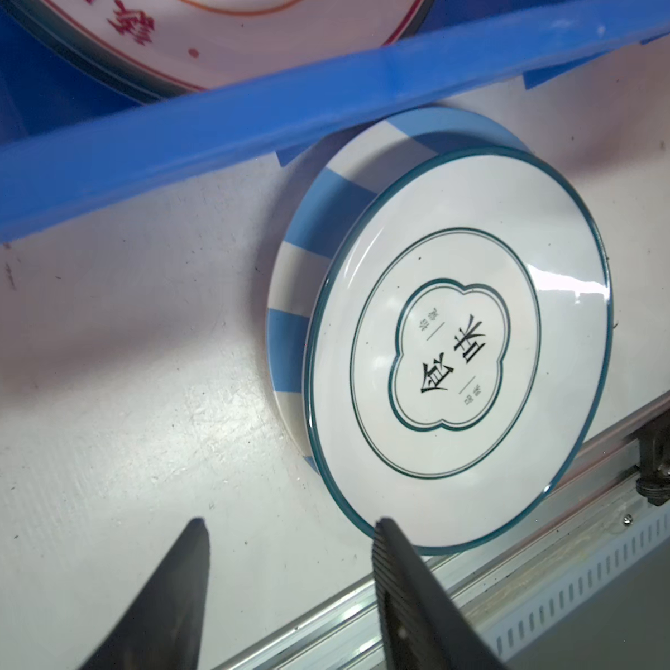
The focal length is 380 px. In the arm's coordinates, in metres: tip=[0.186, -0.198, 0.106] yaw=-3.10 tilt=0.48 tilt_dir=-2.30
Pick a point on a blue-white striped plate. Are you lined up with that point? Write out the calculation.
Blue-white striped plate: at (292, 324)
Where the gripper would land: (219, 413)
Error right in the image ≈ 0.032 m
Error up in the image ≈ 0.042 m
Image right, in the arm's axes = (cos(yaw), sin(yaw)) = (cos(-3.10), sin(-3.10)) = (-0.999, -0.042)
Image up, in the arm's axes = (-sin(yaw), cos(yaw)) = (0.042, -0.999)
Move = error right × image right + error up × image up = 0.032 × (-0.999, -0.042) + 0.042 × (0.042, -0.999) = (-0.030, -0.043) m
Goal = tip + move = (0.186, -0.198) + (-0.030, -0.043) = (0.156, -0.241) m
Distance to move = √((-0.030)² + (-0.043)²) = 0.052 m
Lined up (within 0.02 m)? 0.052 ≥ 0.02, so no
